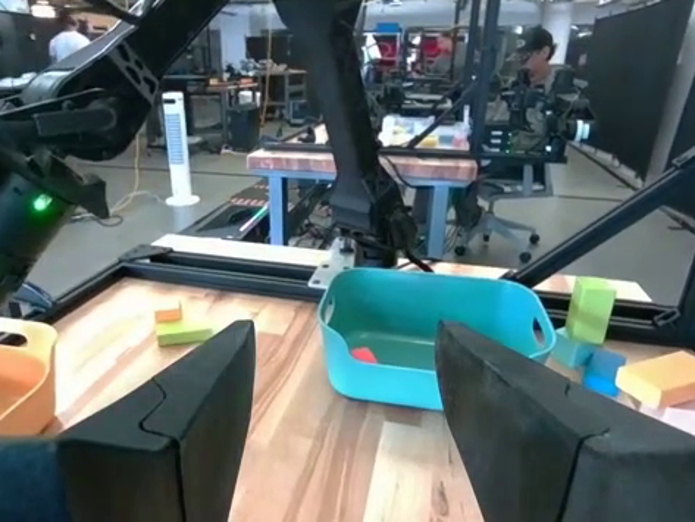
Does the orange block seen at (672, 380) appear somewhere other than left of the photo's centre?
yes
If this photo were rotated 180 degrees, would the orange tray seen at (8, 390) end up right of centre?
yes
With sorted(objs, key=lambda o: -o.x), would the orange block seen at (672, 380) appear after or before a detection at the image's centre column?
before
